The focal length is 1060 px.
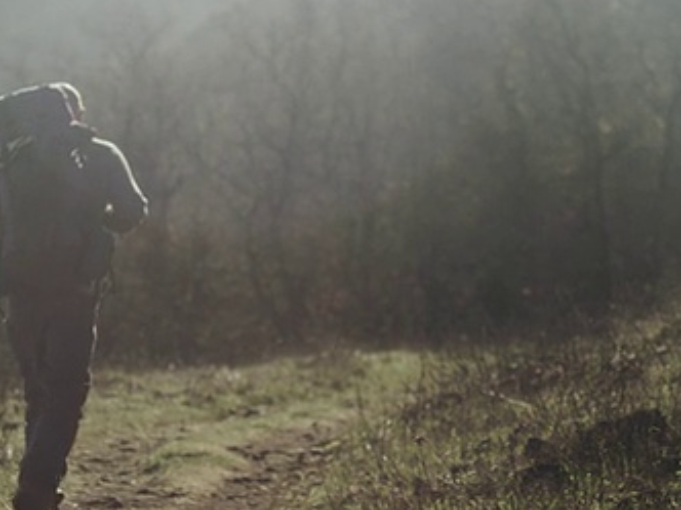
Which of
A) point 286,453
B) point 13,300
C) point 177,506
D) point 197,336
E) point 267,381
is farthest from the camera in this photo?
point 197,336

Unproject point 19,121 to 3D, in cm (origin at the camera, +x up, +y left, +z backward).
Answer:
(76, 181, -588)

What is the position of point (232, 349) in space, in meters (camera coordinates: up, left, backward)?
(-2.59, 2.96, -28.98)

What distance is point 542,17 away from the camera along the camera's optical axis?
114 ft

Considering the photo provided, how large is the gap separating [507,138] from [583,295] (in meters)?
6.59

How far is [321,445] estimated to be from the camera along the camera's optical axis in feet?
34.4

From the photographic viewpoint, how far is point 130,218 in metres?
5.94

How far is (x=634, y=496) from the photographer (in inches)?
228

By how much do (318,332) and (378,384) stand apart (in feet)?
52.2

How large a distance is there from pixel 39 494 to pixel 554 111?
3183 centimetres

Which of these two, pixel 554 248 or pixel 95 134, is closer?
pixel 95 134

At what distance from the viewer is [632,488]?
593 cm

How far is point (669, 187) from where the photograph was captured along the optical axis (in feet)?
113

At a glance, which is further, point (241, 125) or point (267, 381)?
point (241, 125)

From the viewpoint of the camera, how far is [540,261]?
34420 millimetres

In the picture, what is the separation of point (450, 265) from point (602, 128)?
253 inches

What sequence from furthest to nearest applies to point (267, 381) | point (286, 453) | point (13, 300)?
1. point (267, 381)
2. point (286, 453)
3. point (13, 300)

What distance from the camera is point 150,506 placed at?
7.43 metres

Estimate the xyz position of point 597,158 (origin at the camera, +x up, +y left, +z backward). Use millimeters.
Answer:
(2967, -7900, -33815)

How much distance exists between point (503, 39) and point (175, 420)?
27180 millimetres

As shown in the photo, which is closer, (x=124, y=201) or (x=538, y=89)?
(x=124, y=201)

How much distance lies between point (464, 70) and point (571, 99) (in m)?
4.05

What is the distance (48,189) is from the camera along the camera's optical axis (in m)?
5.79
